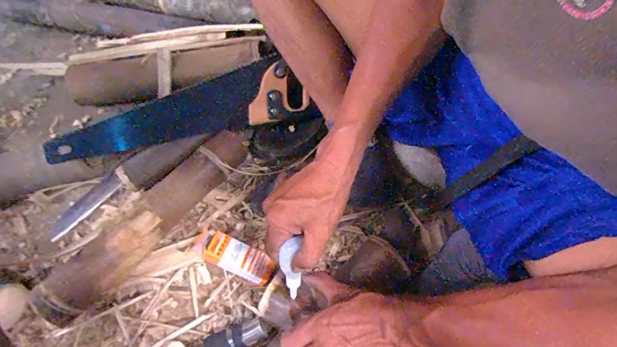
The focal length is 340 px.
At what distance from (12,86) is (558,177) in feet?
3.360

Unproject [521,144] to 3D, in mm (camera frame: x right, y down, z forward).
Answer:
(216, -30, 332)

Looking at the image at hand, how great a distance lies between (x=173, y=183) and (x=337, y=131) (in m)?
0.297

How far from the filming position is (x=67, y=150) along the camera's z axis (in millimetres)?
564

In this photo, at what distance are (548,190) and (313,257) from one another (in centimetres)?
24.1

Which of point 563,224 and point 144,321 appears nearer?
point 563,224

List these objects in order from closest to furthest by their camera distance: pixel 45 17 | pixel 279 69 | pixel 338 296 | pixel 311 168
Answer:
pixel 311 168, pixel 338 296, pixel 279 69, pixel 45 17

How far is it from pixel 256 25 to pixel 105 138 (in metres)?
0.323

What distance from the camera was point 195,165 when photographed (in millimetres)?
545

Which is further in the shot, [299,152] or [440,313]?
[299,152]

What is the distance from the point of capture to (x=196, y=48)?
2.222 ft

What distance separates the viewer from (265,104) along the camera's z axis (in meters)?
0.601

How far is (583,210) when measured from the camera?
0.947 ft

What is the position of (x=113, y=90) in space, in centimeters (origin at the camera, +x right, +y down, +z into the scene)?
(-37.6, -16.1, 68.1)

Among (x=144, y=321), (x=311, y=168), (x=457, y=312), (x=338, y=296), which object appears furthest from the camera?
(x=144, y=321)

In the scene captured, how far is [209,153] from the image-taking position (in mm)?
548

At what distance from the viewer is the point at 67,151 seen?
0.564 metres

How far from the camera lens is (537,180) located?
12.78 inches

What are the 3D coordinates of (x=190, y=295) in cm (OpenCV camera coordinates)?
(-18.1, 18.8, 53.5)

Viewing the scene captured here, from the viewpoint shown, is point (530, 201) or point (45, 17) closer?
point (530, 201)

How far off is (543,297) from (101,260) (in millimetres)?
522

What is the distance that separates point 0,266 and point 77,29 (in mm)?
540

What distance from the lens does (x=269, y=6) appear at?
45.2 centimetres
